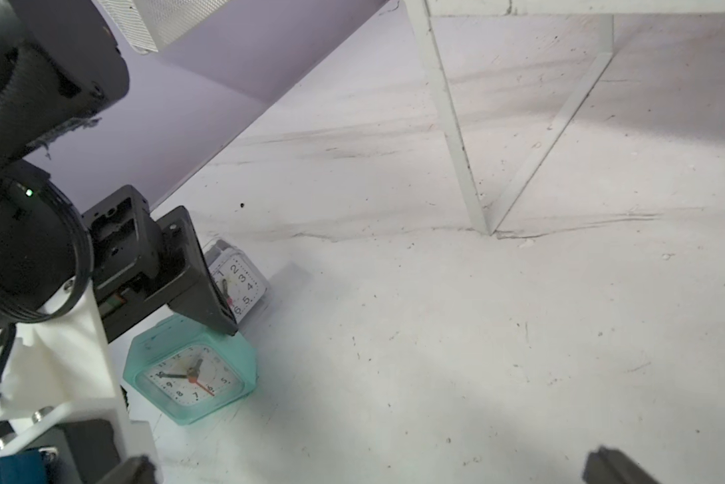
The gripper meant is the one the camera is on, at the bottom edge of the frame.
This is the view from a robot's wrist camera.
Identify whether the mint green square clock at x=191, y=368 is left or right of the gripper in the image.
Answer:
Left
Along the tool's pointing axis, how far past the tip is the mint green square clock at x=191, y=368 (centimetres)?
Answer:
15.0 cm
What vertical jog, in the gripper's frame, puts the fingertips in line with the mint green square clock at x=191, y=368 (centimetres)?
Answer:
11.4 cm down
